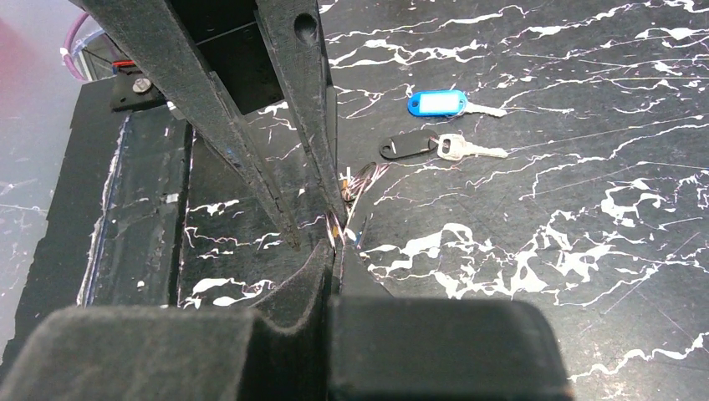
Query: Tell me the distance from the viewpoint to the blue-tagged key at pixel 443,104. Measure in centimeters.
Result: 30.4 cm.
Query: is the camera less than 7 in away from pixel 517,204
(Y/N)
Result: N.
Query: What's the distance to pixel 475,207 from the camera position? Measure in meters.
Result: 0.264 m.
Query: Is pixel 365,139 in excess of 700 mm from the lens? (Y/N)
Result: N.
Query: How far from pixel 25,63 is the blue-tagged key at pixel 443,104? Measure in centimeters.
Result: 48.8 cm.
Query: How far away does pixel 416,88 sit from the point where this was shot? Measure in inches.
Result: 12.9 in.
